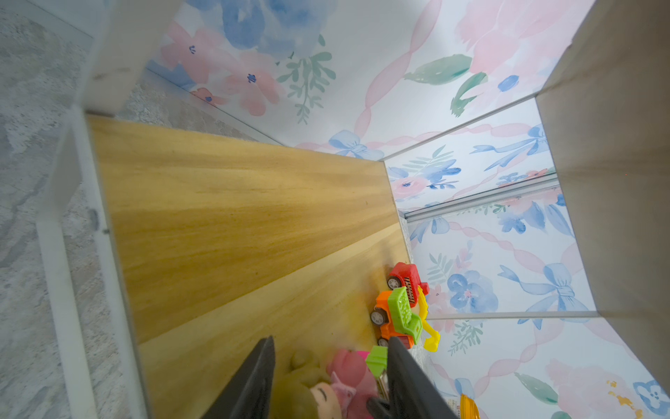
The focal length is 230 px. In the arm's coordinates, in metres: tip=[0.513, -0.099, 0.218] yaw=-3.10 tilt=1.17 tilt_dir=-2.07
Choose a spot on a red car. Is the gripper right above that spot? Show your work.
Red car: at (406, 277)
Spot straight below the gripper: (264, 347)
Gap right in the image ≈ 0.151 m
Gap up in the image ≈ 0.052 m
Image right, in the arm's axes = (cos(yaw), sin(yaw)) = (cos(-3.10), sin(-3.10)) = (-0.999, -0.042)
Image up, in the arm's axes = (-sin(yaw), cos(yaw)) = (0.042, -0.999)
Move = gap right * image right + gap up * image up = 0.151 * (-0.999, -0.042) + 0.052 * (0.042, -0.999) = (-0.149, -0.058) m
Goal = tip + move = (0.513, -0.099) + (-0.149, -0.058) = (0.364, -0.157) m
Length of the move = sqrt((-0.149)^2 + (-0.058)^2) = 0.160 m
Lined up (within 0.02 m)? 0.160 >= 0.02, so no
